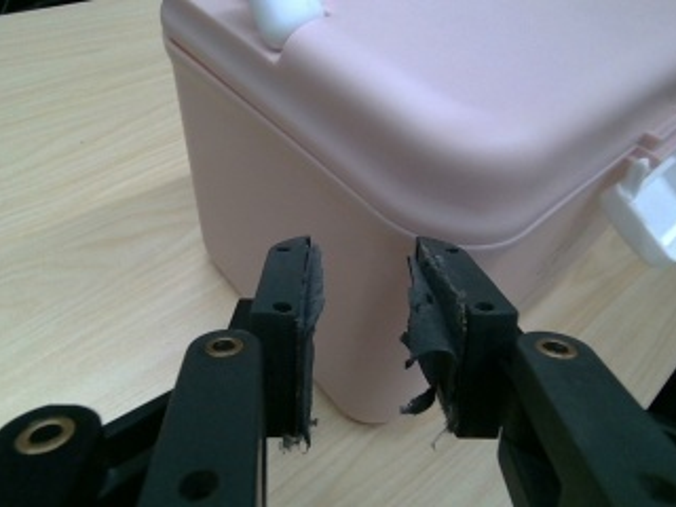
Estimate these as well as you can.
<question>I want to know how far point column 573, row 197 is from the camera. [inches]</question>
<answer>5.2 inches</answer>
<question>What's the depth of point column 89, row 282 in this frame in inches?</question>
<answer>9.5 inches</answer>
<question>I'd like to know the distance between point column 239, row 258 and point column 89, row 282. [inches]</question>
<answer>3.5 inches</answer>
<question>Check: point column 134, row 220 nearer than 7 inches to camera? Answer yes or no.</question>
<answer>No</answer>
<question>I'm trying to tell which is farther from the camera, point column 396, row 279 or point column 106, row 391.</question>
<answer>Point column 106, row 391</answer>
<question>Give me the direct distance from point column 396, row 279 to point column 134, row 220. [inches]</question>
<answer>8.3 inches</answer>
<question>Please compare point column 239, row 258 and point column 121, row 455 and say which is nearer to the camera.</question>
<answer>Point column 121, row 455</answer>
